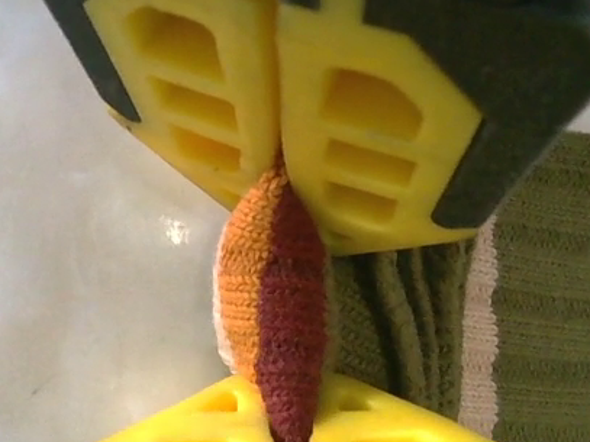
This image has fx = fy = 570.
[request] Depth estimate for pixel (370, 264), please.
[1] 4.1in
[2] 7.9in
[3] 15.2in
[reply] 1
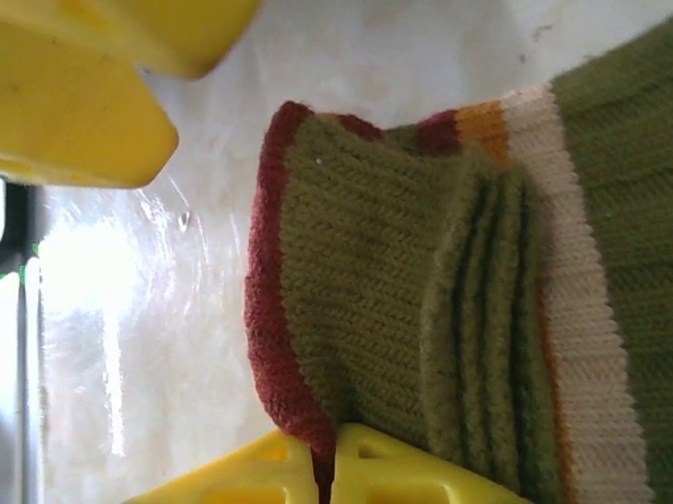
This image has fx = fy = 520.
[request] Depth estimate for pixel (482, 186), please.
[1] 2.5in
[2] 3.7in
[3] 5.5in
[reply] 2
